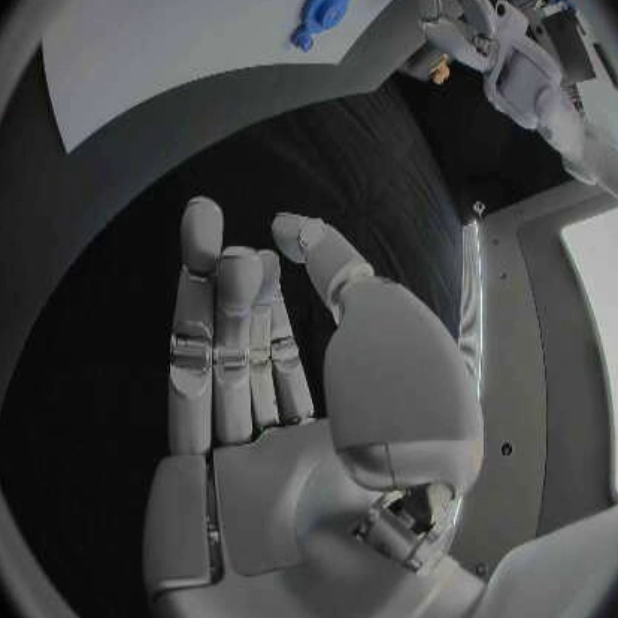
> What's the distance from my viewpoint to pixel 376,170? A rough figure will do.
1.2 m
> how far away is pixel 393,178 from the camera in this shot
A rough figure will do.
1.3 m
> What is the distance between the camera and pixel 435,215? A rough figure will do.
1.7 m
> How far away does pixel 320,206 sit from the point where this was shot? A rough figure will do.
0.8 m
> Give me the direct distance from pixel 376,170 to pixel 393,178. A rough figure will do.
0.2 m
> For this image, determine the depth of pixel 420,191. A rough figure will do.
1.6 m
